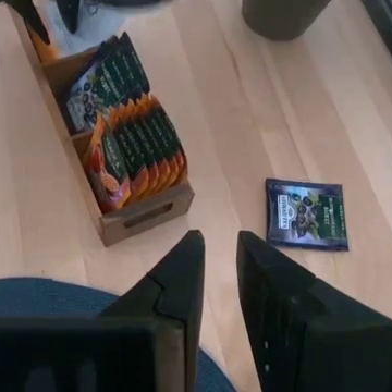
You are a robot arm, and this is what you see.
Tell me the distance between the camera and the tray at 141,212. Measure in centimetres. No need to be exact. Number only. 26
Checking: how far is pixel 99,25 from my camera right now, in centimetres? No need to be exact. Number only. 31
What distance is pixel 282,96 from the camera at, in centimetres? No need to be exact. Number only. 38
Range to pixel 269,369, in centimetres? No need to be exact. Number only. 8
